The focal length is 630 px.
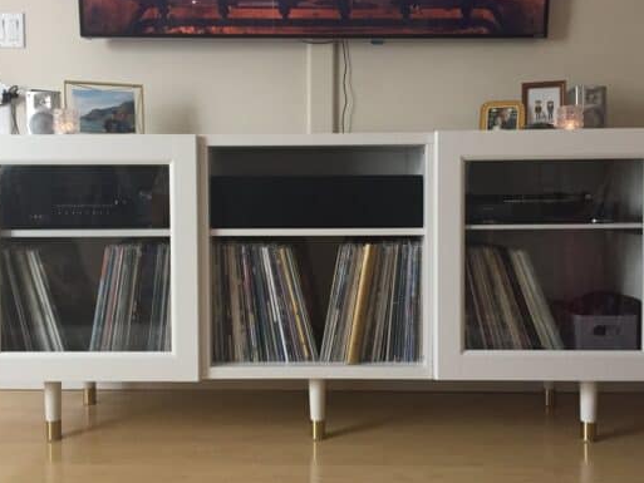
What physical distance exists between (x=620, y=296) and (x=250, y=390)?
1034 millimetres

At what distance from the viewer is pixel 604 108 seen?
169cm

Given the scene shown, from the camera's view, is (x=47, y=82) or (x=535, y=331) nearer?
(x=535, y=331)

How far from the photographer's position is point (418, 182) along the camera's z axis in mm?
1500

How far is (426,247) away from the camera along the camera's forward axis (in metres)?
1.50

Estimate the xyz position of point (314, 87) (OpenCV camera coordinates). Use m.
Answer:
(-0.02, -0.45, 1.82)

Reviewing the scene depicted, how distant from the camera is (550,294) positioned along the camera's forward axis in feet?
5.09

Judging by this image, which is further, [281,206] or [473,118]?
[473,118]

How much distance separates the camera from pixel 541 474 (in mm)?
1361

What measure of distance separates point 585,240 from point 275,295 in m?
0.75

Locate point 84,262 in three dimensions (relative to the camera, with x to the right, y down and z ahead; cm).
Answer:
(-58, 5, 152)

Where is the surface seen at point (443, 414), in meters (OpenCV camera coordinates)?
(0.32, 0.46, 1.72)

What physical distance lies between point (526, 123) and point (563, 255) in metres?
0.40

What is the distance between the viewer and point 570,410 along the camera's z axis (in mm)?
1763

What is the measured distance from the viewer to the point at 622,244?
1.52 m

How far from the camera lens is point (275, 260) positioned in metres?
1.53

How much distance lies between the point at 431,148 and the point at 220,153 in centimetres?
51

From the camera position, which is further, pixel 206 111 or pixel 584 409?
pixel 206 111

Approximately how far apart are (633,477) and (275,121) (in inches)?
49.2

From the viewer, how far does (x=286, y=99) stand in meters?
1.84

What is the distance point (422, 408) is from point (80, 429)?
2.95 feet
